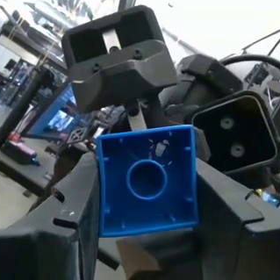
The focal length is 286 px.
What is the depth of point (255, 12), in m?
2.904
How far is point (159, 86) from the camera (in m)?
0.152
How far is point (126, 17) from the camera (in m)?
0.180
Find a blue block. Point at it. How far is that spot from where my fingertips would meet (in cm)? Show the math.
Where the fingertips would meet: pixel (141, 174), depth ≈ 11.0 cm
Blue block: pixel (147, 180), depth ≈ 9.9 cm
Forward = object depth − fingertip depth = 9.9 − 11.0 = -1.1 cm
Right of the fingertips ≈ 0.1 cm
Down from the fingertips ≈ 0.0 cm
Straight-line distance = √(forward² + right² + down²) = √((-1.1)² + 0.1² + 0.0²) = 1.1 cm
